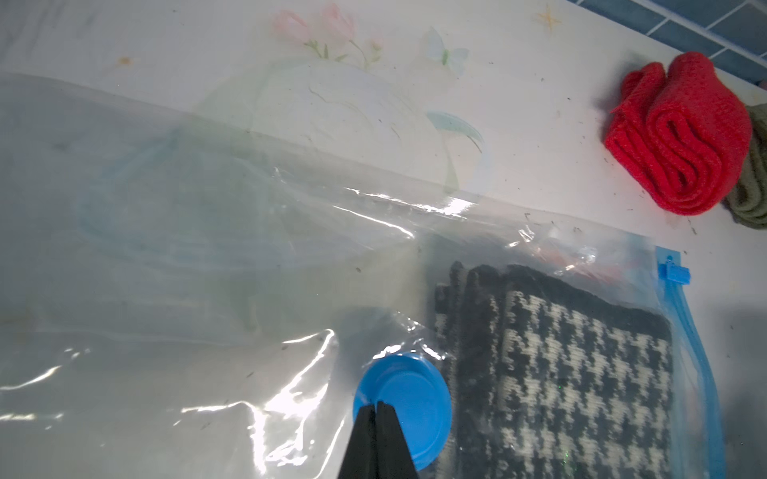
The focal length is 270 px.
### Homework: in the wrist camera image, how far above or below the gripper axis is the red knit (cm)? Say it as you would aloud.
up: six centimetres

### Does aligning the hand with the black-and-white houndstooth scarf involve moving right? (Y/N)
Y

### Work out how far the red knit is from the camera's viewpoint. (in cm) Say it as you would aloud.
twenty-four centimetres

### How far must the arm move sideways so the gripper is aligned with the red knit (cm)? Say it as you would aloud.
right: twenty-seven centimetres

